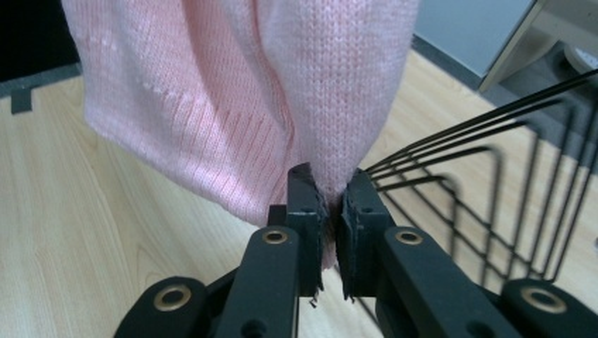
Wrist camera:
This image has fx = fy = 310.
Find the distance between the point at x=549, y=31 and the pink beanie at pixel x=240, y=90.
That's roughly 1399 millimeters.
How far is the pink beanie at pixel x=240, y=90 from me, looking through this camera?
Its depth is about 137 millimeters.
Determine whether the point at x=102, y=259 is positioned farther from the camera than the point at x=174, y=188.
no
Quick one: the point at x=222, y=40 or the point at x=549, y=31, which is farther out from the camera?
The farther one is the point at x=549, y=31.
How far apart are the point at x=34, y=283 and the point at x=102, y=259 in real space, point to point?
Straight line: 52 millimeters.
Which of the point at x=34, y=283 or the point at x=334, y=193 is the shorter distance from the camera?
Closer: the point at x=334, y=193
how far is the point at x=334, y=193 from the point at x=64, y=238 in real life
Roughly 301 millimeters in a straight line.
